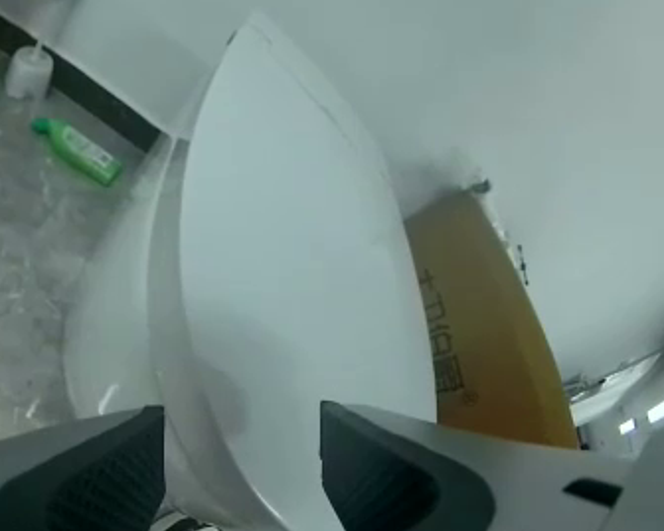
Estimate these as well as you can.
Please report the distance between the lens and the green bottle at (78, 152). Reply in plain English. Its depth is about 18 inches.
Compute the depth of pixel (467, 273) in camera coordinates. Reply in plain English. 30 inches from the camera.
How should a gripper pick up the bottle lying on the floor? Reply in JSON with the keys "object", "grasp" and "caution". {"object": "green bottle", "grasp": "close the jaws across the middle of its body", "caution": "squeeze gently and keep the cap end up in case it leaks"}
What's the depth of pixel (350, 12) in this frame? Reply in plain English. Roughly 21 inches.
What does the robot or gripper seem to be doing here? It seems to be working at a toilet, perhaps to lift the lid or clean it.
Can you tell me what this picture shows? A gripper's two dark-tipped jaws are in front of a white toilet with its lid down, with a brown cardboard box behind it and a green bottle and a white container on the grey floor beside it.
